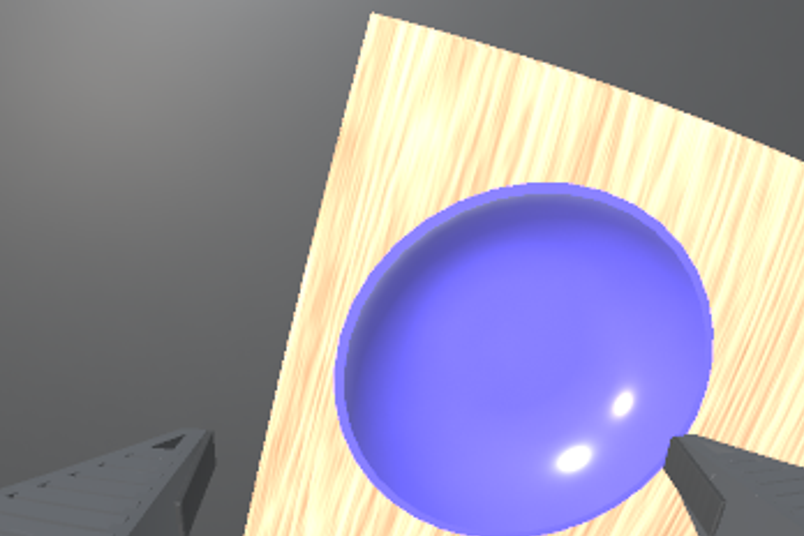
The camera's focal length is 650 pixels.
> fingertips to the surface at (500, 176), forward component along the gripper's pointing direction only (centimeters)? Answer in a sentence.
The approach depth from the fingertips to the surface at (500, 176) is about 10.8 centimeters.
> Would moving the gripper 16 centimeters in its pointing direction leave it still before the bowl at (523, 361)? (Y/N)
N
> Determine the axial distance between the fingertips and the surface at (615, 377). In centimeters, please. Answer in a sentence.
To be level with the surface at (615, 377), the gripper must still advance 10.1 centimeters.
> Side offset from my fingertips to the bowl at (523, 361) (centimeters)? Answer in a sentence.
The side-to-side move that centers the gripper on the bowl at (523, 361) is 3.8 centimeters to the right.
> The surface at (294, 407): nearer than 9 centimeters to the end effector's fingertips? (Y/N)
N
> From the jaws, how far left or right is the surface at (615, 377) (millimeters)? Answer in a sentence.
To line the gripper up with the surface at (615, 377), it needs to move 72 millimeters to the right.
